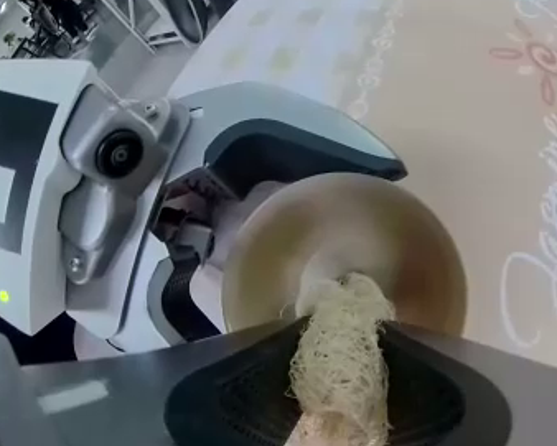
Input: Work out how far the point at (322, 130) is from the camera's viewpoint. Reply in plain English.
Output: Roughly 10.8 cm from the viewpoint.
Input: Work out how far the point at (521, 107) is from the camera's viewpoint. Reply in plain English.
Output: Roughly 12.1 cm from the viewpoint.
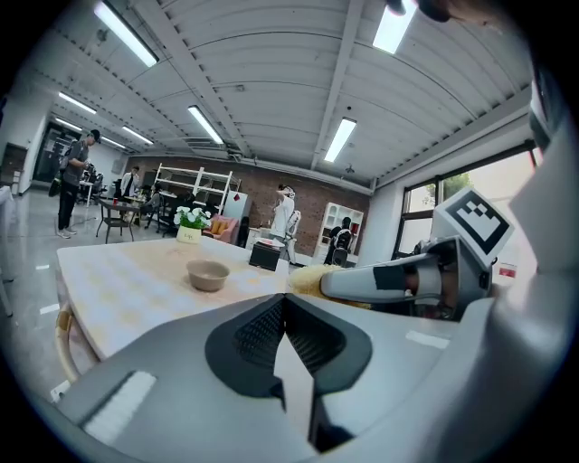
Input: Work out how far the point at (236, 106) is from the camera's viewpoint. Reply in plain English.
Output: Roughly 189.4 cm from the viewpoint.
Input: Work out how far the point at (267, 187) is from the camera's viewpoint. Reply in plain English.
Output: Roughly 372.1 cm from the viewpoint.
